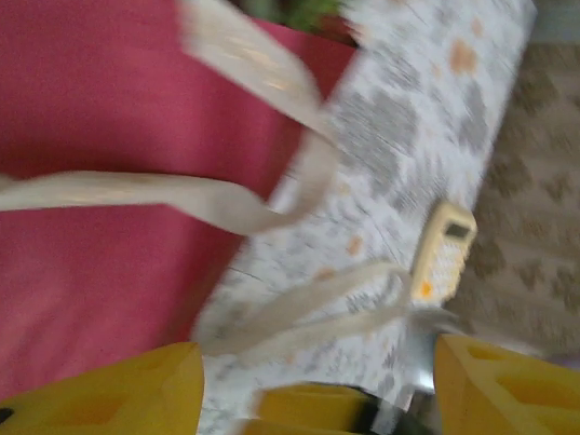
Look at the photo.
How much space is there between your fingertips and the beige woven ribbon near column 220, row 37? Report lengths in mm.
141
